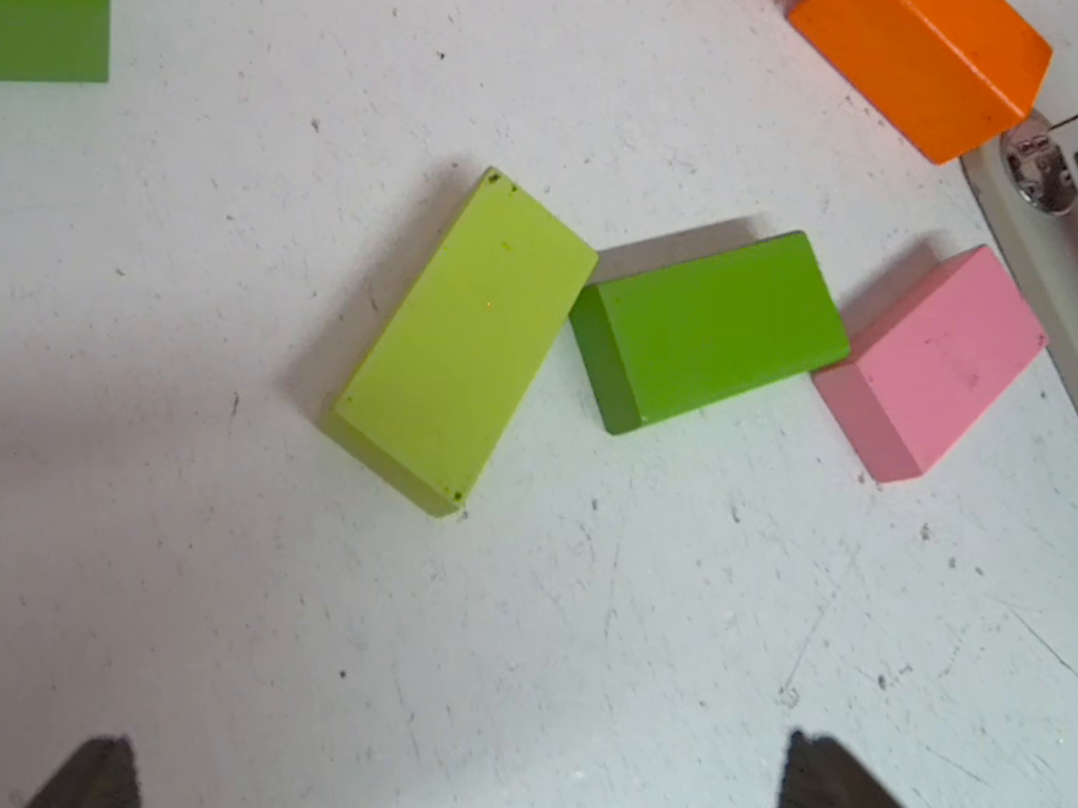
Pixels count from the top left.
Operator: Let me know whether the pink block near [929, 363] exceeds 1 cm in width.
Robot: Yes.
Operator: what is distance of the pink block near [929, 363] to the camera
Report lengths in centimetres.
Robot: 21.7
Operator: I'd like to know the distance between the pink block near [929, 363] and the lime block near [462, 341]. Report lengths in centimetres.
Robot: 11.6
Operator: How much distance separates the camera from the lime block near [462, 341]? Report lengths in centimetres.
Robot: 17.7
